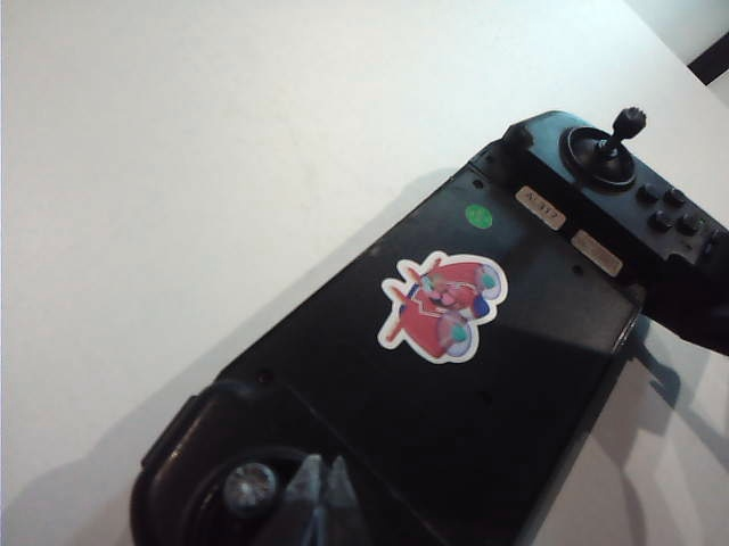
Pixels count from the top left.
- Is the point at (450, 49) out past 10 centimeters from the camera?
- yes
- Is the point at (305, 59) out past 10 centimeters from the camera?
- yes
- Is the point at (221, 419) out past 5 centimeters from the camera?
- yes
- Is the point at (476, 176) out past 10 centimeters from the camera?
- yes
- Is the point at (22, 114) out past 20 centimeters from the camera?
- no
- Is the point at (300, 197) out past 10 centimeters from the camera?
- yes
